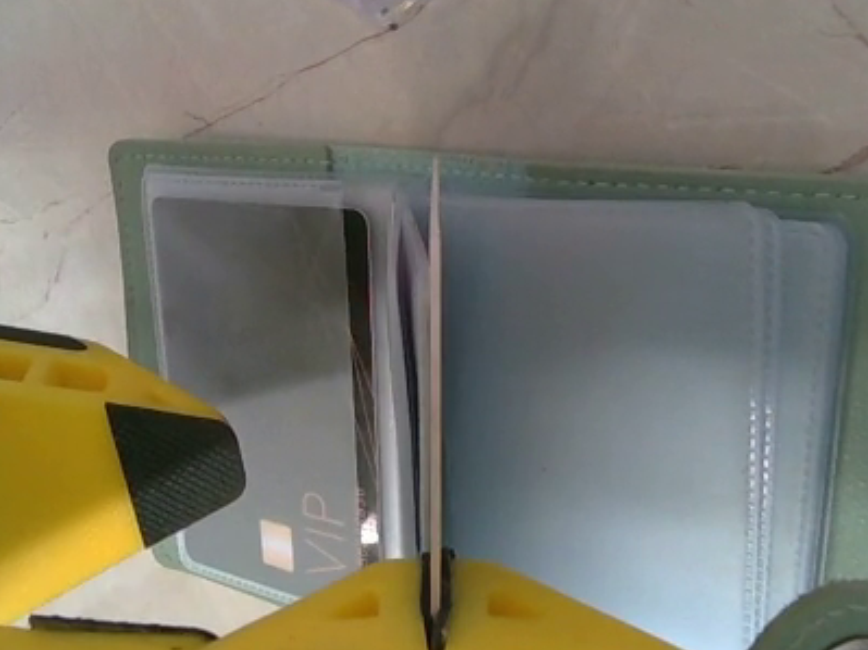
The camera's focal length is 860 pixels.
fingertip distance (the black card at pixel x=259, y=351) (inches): 3.9
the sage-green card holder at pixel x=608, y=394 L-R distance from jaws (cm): right: 2.8
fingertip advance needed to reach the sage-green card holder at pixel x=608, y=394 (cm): 4.8
